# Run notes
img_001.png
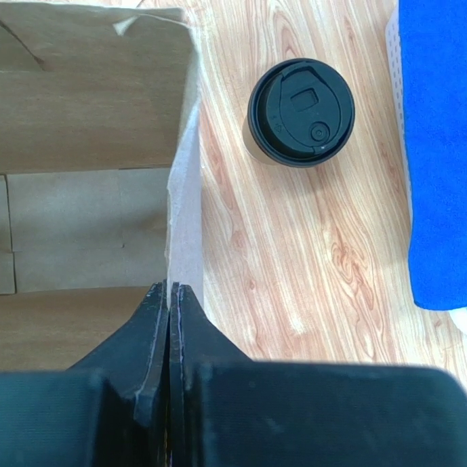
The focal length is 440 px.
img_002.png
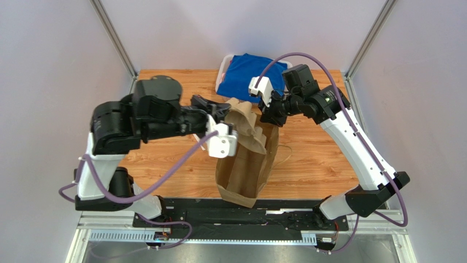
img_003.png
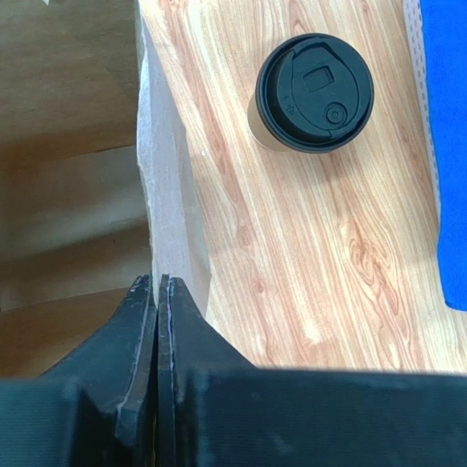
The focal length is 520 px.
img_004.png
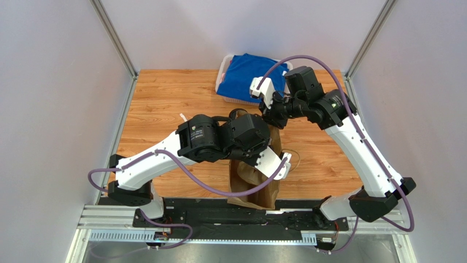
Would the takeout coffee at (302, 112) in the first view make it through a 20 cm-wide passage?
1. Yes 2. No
1
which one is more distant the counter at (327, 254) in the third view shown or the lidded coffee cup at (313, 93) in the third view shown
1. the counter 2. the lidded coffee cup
1
